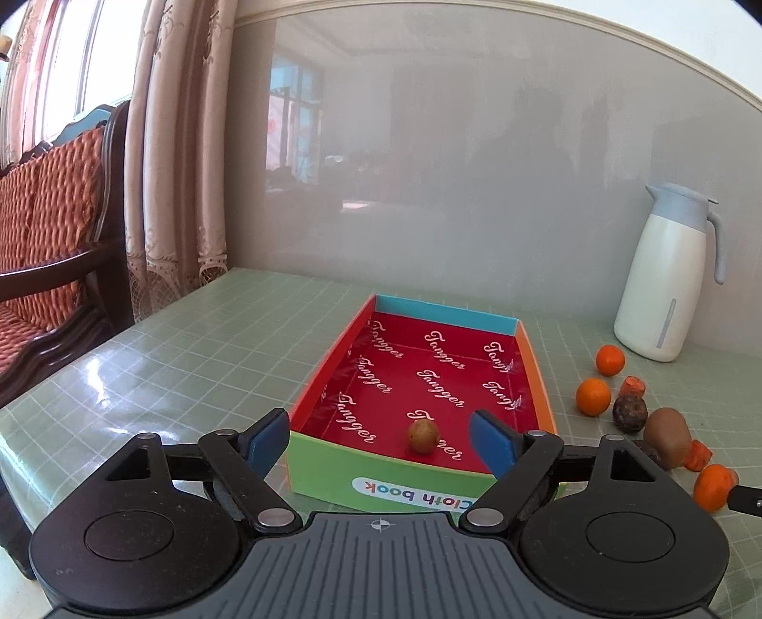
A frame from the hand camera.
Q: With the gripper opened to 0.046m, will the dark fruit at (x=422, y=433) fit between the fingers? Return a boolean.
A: true
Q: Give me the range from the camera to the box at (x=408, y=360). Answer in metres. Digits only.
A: 0.39
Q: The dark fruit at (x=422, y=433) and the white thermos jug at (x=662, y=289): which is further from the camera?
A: white thermos jug
